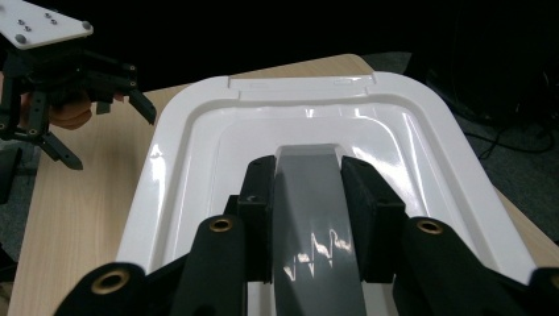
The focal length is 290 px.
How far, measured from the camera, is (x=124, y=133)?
456 mm

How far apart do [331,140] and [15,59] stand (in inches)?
12.06

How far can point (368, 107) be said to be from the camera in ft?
0.574

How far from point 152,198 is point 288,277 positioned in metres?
0.071

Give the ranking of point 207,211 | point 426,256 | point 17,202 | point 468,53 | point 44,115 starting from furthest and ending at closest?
point 468,53 > point 17,202 > point 44,115 > point 207,211 > point 426,256

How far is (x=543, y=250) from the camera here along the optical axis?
0.346 meters

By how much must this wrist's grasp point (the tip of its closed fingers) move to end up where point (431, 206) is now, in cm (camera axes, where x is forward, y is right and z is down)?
(1.1, 5.7, 1.2)

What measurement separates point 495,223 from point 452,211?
0.017 metres

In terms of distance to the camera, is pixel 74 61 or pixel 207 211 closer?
pixel 207 211

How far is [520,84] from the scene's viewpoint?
1310mm

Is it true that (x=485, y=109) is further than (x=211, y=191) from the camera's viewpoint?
Yes

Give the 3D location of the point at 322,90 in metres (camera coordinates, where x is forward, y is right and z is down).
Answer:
(0.177, 0.027, -0.043)

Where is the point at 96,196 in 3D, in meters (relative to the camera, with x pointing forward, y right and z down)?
(0.379, -0.243, 0.051)

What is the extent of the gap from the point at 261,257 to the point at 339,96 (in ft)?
0.403

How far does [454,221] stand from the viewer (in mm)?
114

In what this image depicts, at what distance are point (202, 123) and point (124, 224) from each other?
0.259m

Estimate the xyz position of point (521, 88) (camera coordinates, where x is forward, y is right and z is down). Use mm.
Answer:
(1314, 1123, -325)

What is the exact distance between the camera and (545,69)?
1.239 m

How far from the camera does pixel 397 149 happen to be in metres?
0.156

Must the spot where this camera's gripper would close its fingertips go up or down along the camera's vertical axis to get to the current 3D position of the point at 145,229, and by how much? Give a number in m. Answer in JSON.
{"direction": "down", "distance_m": 0.018}

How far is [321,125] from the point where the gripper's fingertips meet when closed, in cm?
6.2

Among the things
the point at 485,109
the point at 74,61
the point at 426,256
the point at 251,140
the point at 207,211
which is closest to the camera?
the point at 426,256

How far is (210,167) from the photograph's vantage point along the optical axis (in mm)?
141

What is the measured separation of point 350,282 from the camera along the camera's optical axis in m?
0.073

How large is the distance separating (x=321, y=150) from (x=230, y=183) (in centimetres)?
4.4

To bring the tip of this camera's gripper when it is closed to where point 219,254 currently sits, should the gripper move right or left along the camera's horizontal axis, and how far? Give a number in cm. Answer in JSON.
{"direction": "left", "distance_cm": 2.2}
